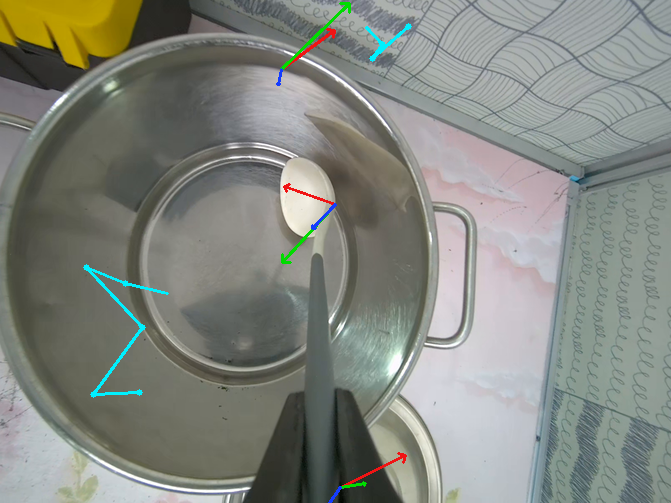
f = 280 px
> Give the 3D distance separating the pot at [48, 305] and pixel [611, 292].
665 mm
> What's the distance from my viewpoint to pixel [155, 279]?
298 mm
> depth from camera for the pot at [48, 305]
160 mm
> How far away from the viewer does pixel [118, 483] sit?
282 mm
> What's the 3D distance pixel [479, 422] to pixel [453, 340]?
276 mm
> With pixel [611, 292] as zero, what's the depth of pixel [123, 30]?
-274 mm
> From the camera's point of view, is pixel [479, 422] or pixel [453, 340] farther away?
pixel [479, 422]
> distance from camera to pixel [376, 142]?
221 mm
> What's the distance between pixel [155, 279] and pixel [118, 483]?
200 mm
